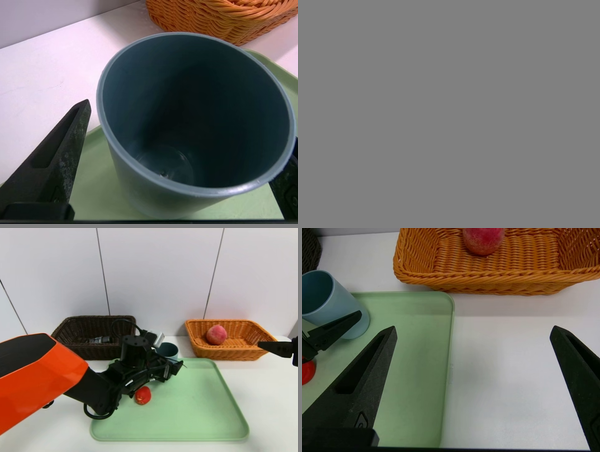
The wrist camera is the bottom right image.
pixel (504, 266) vs the white table at (519, 368) closest - the white table at (519, 368)
pixel (326, 420) depth value - 2.5 inches
pixel (552, 417) vs the peach at (483, 239) closest - pixel (552, 417)
